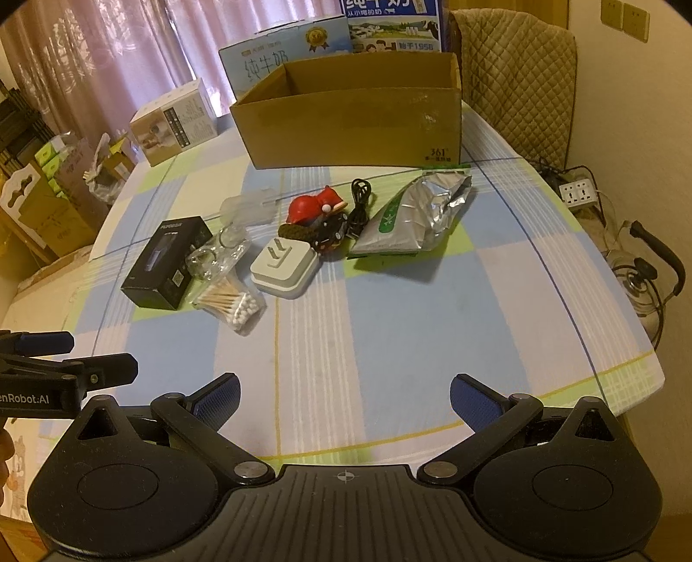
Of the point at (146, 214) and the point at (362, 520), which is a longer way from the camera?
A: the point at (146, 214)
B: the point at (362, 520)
A
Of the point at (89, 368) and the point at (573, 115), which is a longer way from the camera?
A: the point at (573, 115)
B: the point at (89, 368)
A
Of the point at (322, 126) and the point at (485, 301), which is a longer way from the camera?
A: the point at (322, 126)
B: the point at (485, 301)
A
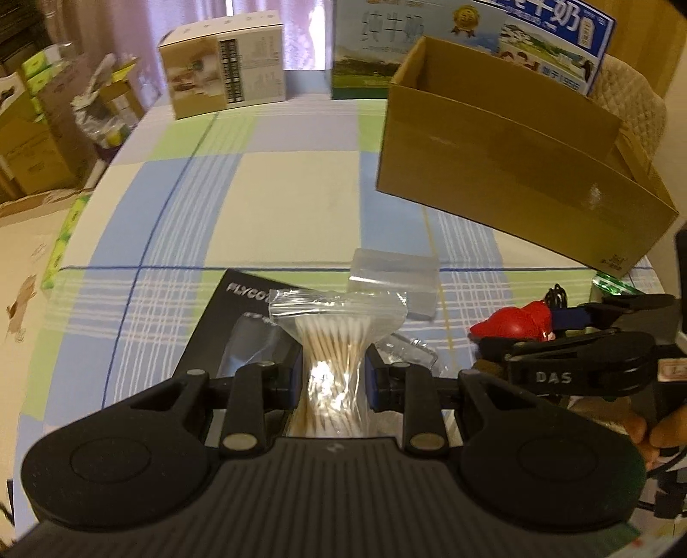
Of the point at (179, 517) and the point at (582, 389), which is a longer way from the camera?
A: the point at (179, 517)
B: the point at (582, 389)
B
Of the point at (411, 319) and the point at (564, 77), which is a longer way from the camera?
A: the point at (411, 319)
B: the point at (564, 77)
B
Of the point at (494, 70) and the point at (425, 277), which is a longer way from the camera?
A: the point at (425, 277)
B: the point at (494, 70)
B
